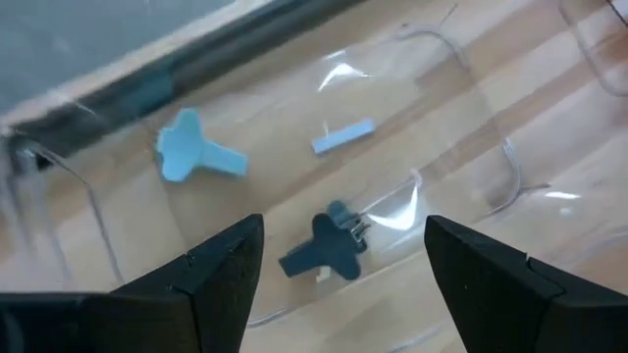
| Up or down in image to aim the gripper at the dark blue staple remover @ column 329, row 246 | down |
| the light blue staple remover @ column 197, row 155 depth along approach from fingertips | 2.6 inches |
| end effector lateral offset to the light blue staple remover @ column 197, row 155 | 2.9 inches to the left |
| forward distance from the gripper tips along the gripper's pointing direction to the dark blue staple remover @ column 329, row 246 | 1.8 inches |
| gripper-frame vertical shift to the light blue staple remover @ column 197, row 155 | 0.4 inches up |
